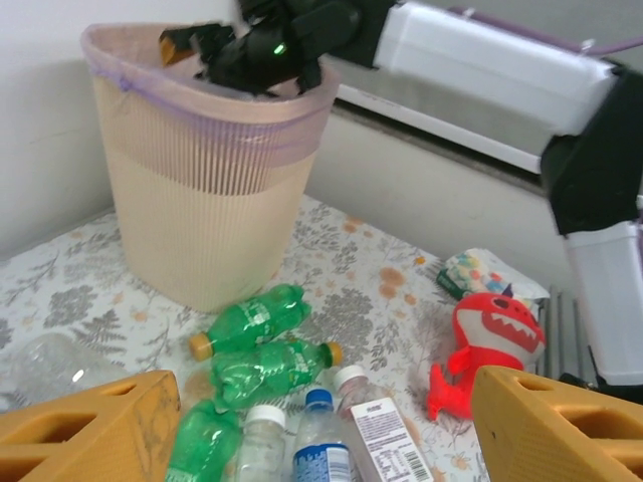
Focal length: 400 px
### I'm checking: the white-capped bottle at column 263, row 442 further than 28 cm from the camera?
yes

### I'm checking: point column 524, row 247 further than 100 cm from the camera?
no

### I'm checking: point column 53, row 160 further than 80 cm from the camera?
no

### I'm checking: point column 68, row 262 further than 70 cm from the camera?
no

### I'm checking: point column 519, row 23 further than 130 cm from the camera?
no

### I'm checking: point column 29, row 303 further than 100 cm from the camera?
no

